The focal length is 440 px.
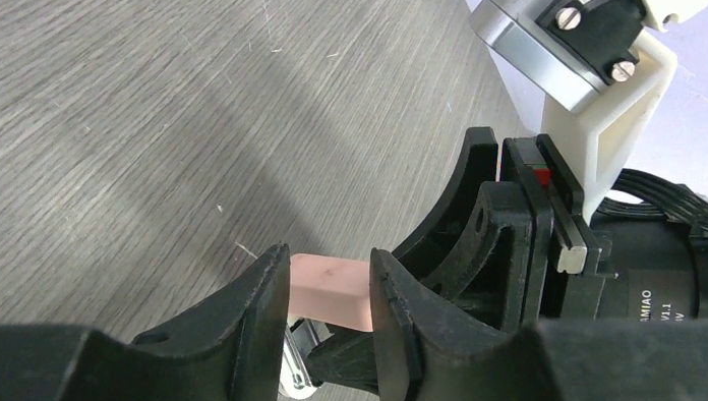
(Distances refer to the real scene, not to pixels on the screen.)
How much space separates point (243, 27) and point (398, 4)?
0.17m

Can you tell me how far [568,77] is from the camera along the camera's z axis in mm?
124

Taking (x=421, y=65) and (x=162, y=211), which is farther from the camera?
(x=421, y=65)

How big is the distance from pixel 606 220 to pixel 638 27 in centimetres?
6.7

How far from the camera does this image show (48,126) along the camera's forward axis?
0.14 m

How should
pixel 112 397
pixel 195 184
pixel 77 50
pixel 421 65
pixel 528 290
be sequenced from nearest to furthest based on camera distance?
1. pixel 112 397
2. pixel 528 290
3. pixel 77 50
4. pixel 195 184
5. pixel 421 65

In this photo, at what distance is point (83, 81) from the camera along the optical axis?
156 millimetres

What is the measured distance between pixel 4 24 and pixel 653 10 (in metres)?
0.19

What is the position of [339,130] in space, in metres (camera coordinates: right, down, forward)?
(-0.009, -0.042, 0.267)

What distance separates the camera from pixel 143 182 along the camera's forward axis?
0.17m

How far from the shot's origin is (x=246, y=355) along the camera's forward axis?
77 millimetres

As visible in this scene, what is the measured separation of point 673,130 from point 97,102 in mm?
590

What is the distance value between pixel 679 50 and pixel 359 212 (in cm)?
40.7

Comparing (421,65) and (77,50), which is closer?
(77,50)

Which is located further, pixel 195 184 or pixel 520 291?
pixel 195 184

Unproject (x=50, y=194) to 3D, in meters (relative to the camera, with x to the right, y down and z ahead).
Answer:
(-0.102, -0.002, 0.142)

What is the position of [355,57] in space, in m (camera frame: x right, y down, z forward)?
(0.001, -0.095, 0.293)

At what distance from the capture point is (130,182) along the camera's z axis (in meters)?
0.16

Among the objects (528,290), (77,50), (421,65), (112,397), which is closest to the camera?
(112,397)

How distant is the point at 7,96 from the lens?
136 mm

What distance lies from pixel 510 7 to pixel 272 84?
0.14 meters

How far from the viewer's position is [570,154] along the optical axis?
0.462 feet

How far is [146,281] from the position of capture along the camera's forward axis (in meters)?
0.16
